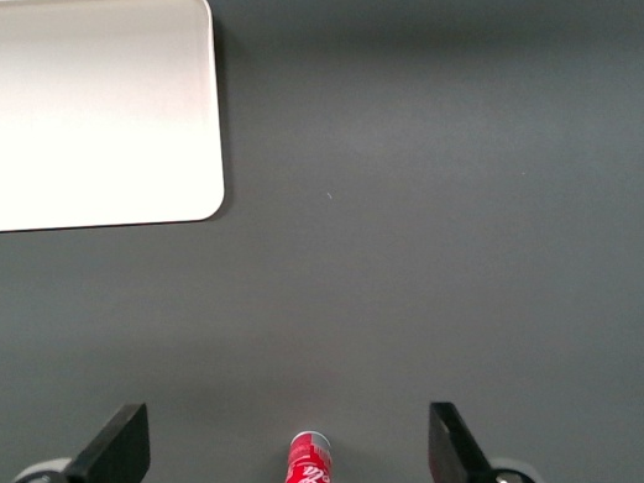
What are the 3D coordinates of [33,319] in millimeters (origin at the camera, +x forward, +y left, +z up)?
(582, 359, -97)

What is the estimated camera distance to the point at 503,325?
1.952 ft

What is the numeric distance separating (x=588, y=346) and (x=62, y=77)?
725 mm

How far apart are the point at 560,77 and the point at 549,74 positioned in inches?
0.54

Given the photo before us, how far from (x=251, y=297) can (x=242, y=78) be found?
26.3cm

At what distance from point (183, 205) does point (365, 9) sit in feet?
1.04

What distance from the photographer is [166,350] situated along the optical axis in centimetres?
58.8

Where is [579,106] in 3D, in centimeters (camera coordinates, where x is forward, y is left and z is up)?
(57.7, -30.9, 16.2)

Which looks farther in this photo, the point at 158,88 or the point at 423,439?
the point at 423,439

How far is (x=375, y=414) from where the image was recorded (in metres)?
0.60

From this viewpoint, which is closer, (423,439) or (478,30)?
(478,30)

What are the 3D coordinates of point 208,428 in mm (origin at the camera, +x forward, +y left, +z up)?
(597, 144, -237)

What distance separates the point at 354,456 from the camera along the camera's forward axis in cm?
60.4

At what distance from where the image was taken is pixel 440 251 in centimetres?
58.6

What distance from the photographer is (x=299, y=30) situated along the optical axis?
1.845 feet

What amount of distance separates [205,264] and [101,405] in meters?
0.23

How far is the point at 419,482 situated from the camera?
1.997 feet

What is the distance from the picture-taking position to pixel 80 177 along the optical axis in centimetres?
56.9

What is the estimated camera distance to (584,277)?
59.2 cm

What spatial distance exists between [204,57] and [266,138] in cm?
12.0
